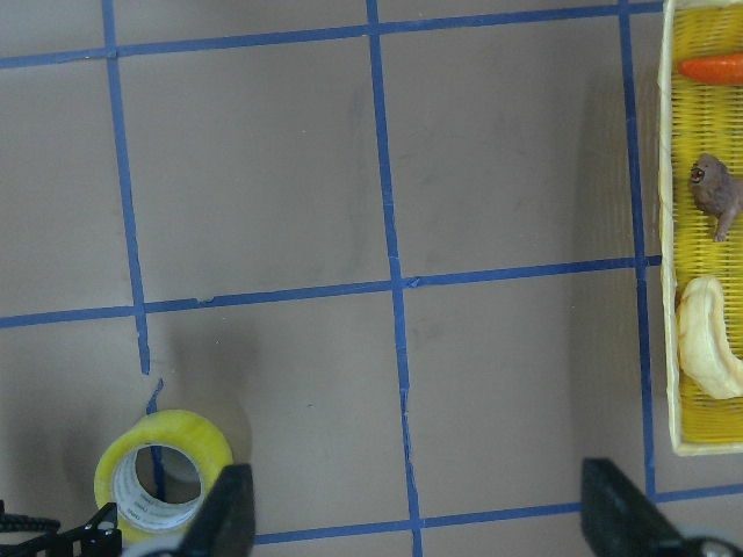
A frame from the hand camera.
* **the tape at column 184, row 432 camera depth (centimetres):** 48
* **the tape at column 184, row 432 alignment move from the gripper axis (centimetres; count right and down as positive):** -18, 11
